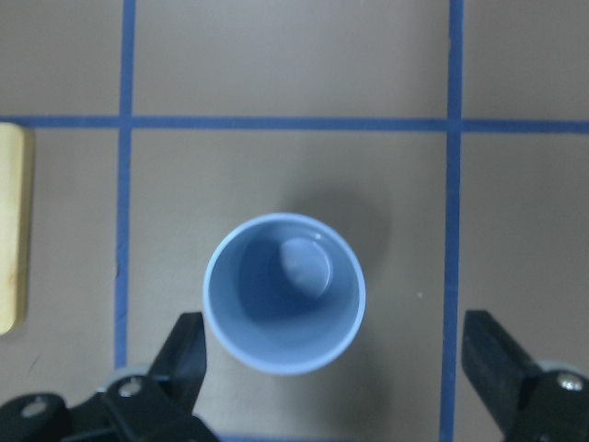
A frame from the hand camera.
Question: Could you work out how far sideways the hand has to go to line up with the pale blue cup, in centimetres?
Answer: 2.7 centimetres left

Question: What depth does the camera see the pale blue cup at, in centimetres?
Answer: 31.1 centimetres

